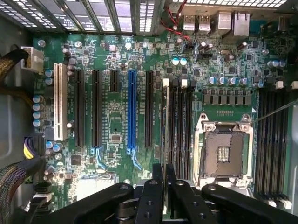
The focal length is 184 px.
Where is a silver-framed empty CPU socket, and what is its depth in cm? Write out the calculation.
Pixel: (226, 151)
Edge pixels: (193, 150), (252, 151)
Span in the image = sqrt((252 - 193)^2 + (151 - 150)^2) = 59 px
Real span: about 7.8 cm
Depth = focal length * real span / span in the image = 184 * 7.8 / 59 = 24.3 cm
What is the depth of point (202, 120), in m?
0.226
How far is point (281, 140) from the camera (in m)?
0.233
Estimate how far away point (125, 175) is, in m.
0.226
